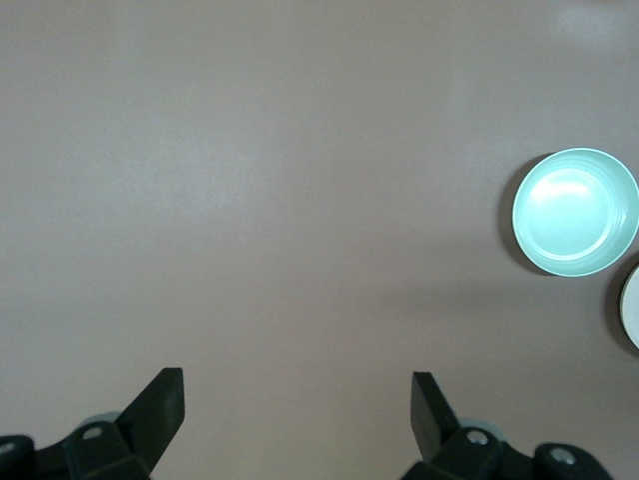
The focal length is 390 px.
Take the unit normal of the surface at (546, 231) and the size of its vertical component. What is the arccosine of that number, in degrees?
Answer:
2
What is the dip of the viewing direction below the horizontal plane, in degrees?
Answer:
85
